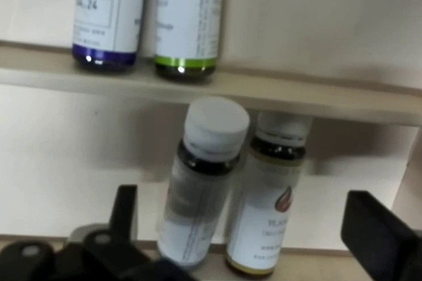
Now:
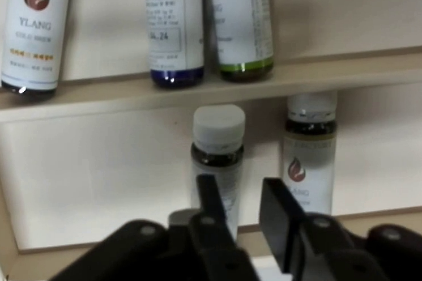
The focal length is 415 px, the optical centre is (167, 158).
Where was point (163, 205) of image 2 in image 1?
[67, 205]
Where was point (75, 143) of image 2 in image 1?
out of view
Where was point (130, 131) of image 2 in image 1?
[40, 112]
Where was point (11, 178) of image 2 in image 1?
out of view
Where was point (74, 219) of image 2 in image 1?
out of view
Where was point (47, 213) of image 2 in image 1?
out of view
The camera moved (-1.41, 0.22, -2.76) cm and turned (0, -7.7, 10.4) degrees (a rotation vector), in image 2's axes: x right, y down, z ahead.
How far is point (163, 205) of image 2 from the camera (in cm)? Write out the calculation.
Match in image 1: (67, 205)
Lens distortion: small
With the camera's turn undone = (67, 205) rotated by (0, 7.7, -10.4) degrees = (134, 216)
Shift in x = 134 − 163 = -29 px
Pixels from centre = 134 − 167 = -33 px
Depth = (focal length × move right − pixels from centre × move ahead) / shift = (415 × (-1.41) − (-33) × (-2.76)) / (-29) = (-585.15 − 91.08) / (-29) = -676.23 / (-29) = 23.3 cm
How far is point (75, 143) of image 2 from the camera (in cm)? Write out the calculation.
Match in image 1: out of view, so can't triangulate
Estimated depth ≈ 20.9 cm
